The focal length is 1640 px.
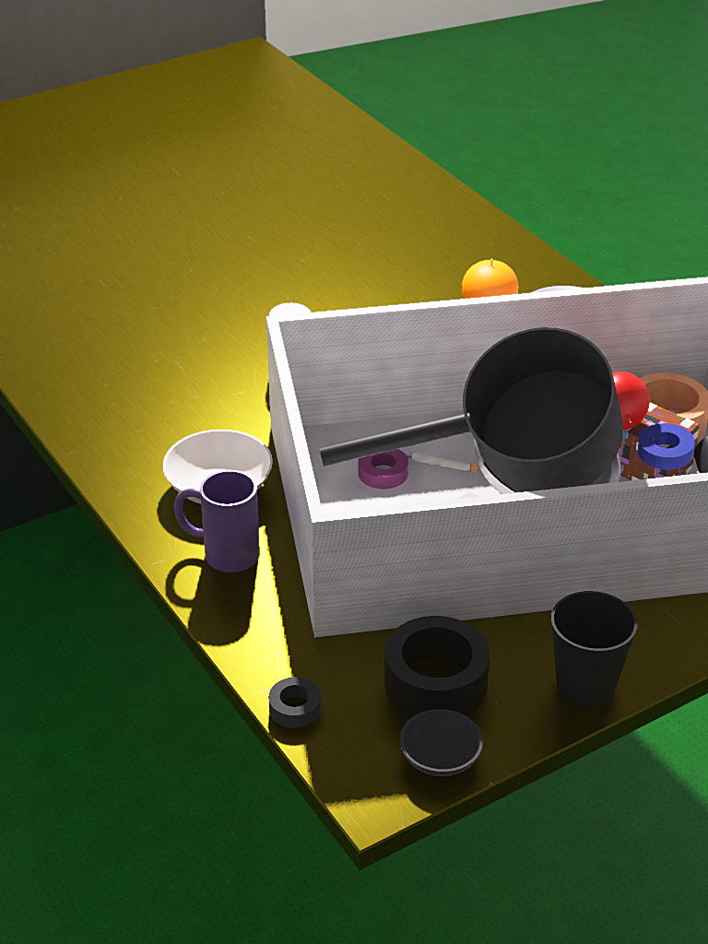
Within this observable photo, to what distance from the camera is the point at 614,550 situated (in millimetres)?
1834

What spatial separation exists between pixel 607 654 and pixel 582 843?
1184mm

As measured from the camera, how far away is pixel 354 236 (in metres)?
2.526

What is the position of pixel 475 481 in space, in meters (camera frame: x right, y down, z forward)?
(0.152, 0.012, 2.053)

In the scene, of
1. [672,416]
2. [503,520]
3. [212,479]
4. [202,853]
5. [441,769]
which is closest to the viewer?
[441,769]

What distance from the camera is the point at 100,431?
213.8 cm

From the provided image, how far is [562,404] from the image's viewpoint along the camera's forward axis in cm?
190.5

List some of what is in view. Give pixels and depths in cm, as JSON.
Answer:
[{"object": "mug", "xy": [226, 519], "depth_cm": 187.5}]

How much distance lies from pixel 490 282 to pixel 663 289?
290mm

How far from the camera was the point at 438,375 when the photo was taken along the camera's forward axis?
212.7 centimetres

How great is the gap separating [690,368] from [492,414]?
39.6 centimetres

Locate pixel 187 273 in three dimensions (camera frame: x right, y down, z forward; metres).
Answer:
(-0.248, -0.296, 2.442)

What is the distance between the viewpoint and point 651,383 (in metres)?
2.142

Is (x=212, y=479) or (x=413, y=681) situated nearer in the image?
(x=413, y=681)

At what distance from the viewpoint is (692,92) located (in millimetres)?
5025

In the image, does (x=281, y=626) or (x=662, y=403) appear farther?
(x=662, y=403)

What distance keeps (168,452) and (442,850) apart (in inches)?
41.84

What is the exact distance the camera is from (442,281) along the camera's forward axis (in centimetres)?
242.5
